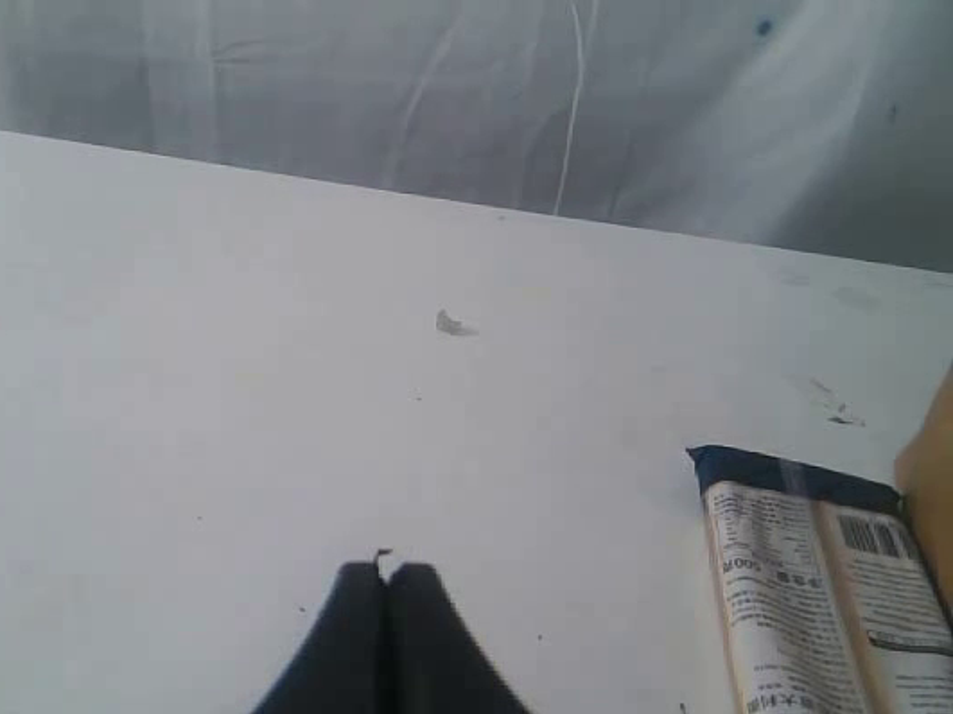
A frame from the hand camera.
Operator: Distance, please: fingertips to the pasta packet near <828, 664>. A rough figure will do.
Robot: 26 cm.
